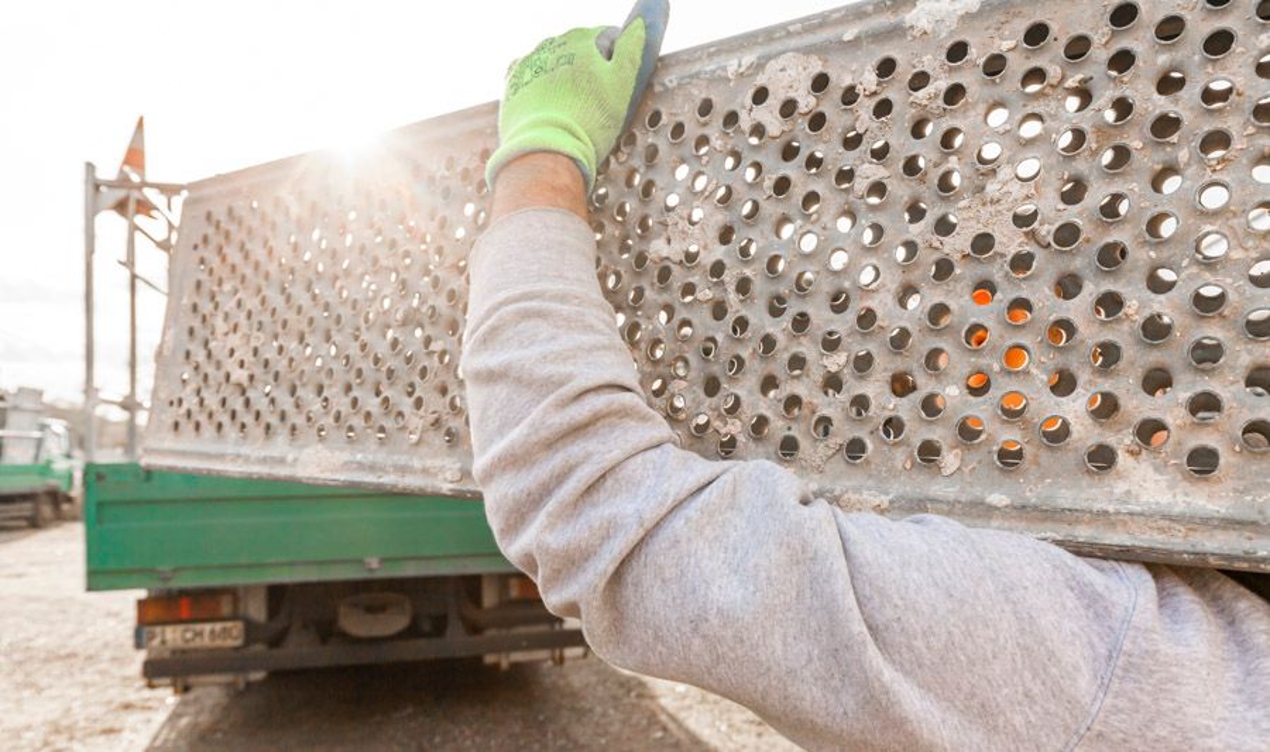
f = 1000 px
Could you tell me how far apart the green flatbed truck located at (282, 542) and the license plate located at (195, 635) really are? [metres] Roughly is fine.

0.67 m

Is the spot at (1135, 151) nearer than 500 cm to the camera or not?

Yes

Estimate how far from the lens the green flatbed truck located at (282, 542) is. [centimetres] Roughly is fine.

484 cm

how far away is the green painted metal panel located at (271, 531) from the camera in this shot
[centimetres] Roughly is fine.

483 cm

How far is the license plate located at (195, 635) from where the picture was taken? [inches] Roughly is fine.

194 in

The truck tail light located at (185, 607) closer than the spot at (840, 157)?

No

